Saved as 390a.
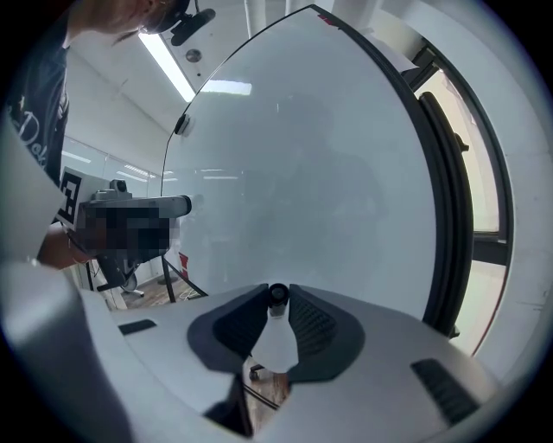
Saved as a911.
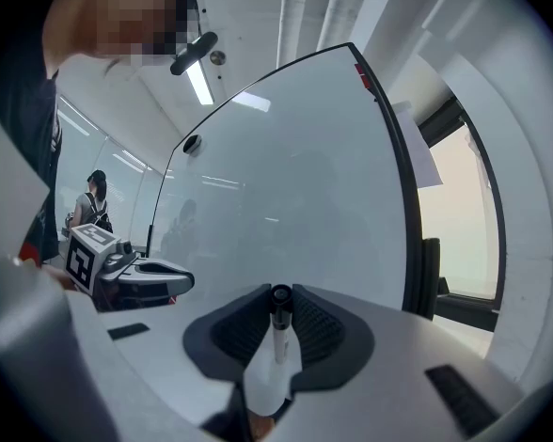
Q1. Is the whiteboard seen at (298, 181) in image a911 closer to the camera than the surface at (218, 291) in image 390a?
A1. Yes.

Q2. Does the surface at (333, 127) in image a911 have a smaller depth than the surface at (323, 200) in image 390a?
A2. No.

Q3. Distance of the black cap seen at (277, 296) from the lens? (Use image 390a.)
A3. About 10.3 centimeters.

